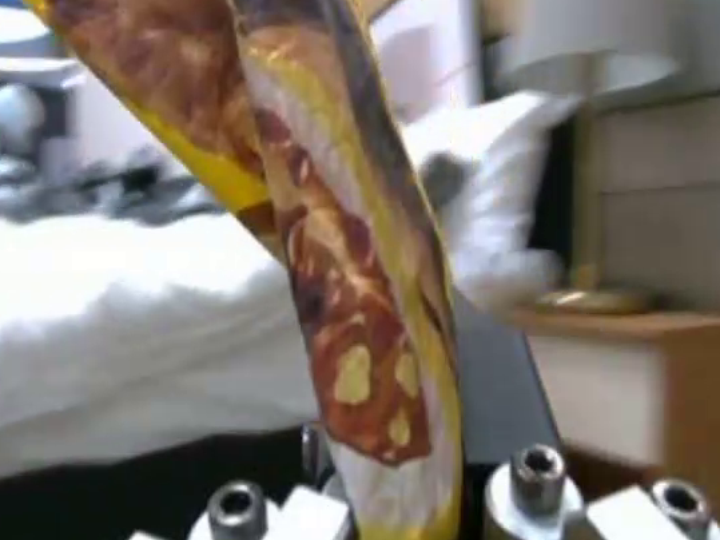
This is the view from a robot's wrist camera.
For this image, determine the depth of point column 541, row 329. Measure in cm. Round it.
110
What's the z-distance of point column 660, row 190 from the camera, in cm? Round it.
126
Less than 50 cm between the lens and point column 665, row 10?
no
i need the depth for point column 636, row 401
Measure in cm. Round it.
96
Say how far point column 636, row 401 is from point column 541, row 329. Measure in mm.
191
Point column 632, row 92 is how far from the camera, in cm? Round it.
131
